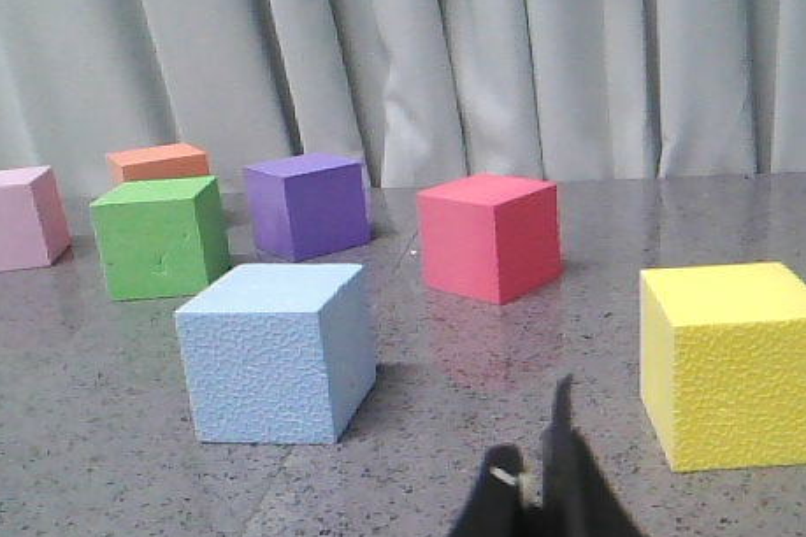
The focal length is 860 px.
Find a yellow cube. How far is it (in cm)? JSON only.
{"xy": [738, 362], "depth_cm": 30.9}
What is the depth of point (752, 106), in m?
0.766
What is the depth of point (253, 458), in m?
0.349
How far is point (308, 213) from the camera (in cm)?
58.9
